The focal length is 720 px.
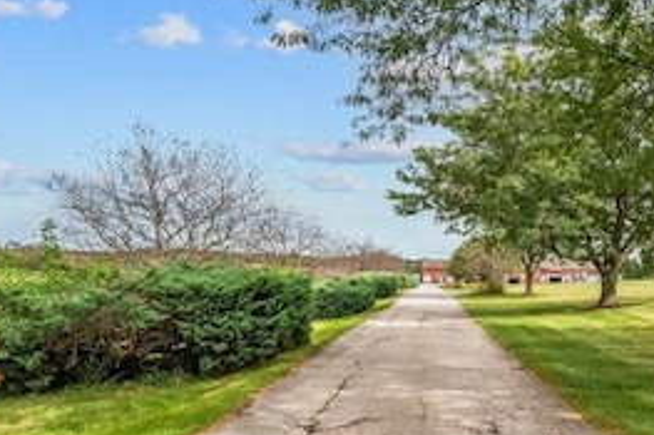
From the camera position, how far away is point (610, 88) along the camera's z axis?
8.31 metres

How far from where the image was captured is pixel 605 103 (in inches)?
333

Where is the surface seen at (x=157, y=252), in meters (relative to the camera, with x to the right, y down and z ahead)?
(-3.80, 0.85, 17.03)

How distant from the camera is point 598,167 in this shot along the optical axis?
9.35 metres

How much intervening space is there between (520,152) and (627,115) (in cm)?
1139

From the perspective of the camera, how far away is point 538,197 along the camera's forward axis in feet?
70.3

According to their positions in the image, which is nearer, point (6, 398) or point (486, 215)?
point (6, 398)

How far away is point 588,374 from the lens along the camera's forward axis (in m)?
9.61

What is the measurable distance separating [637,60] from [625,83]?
11.2 inches

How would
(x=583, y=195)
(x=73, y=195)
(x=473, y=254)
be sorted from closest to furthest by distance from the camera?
(x=73, y=195) → (x=583, y=195) → (x=473, y=254)

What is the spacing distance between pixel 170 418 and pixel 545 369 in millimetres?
5555

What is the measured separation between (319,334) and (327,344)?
2.57m

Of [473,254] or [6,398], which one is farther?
[473,254]

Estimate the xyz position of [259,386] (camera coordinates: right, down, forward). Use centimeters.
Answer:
(-81, 217, 913)

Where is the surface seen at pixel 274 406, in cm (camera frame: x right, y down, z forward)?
(-54, 211, 792)

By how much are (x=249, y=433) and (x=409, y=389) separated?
2.89m

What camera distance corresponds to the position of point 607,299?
2318cm

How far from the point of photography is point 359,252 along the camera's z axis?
147 feet

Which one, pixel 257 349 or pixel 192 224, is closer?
pixel 257 349

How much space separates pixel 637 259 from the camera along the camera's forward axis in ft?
77.7

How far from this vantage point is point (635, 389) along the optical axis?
8.41 metres

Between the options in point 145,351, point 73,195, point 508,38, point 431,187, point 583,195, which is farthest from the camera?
point 431,187

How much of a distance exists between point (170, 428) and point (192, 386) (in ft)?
10.6
